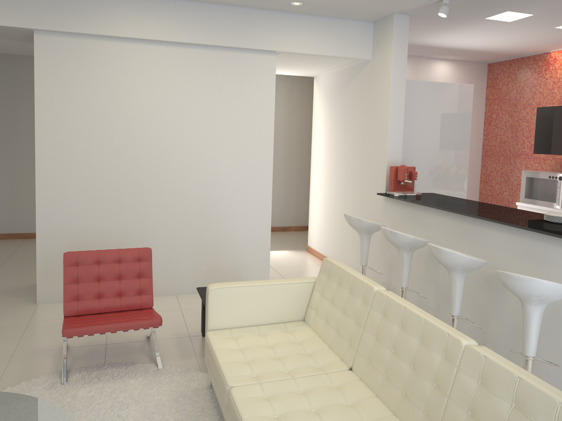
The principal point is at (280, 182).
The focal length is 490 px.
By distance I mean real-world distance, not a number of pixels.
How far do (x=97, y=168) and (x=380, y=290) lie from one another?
135 inches

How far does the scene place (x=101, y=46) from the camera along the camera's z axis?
4961 mm

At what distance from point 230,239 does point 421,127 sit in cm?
260

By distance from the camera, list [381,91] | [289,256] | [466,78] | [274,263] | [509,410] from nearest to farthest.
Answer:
[509,410] → [381,91] → [274,263] → [289,256] → [466,78]

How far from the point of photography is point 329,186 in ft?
22.9

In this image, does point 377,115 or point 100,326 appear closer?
point 100,326

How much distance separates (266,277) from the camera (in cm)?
574

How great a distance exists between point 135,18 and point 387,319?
3.92m

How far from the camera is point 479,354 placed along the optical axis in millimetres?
2003

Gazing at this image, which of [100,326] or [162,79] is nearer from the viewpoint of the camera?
[100,326]

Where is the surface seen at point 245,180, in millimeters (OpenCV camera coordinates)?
(-411, -20, 5551)

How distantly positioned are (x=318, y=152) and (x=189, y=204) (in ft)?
8.69

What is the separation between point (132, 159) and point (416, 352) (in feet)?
12.3

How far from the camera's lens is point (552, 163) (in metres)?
7.06

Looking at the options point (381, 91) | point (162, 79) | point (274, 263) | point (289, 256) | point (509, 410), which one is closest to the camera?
point (509, 410)

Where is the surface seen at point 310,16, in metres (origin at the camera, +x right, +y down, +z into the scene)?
(0.34, -1.88, 5.52)

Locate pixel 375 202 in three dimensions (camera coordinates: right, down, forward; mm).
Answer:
(1106, 244, 5709)

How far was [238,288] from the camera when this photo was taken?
11.2ft

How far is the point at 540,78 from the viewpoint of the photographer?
7.27 meters

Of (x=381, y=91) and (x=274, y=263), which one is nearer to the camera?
(x=381, y=91)

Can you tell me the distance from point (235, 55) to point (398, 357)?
3.87 m

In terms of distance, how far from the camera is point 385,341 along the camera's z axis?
8.55 ft

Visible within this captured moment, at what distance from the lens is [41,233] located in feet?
16.2
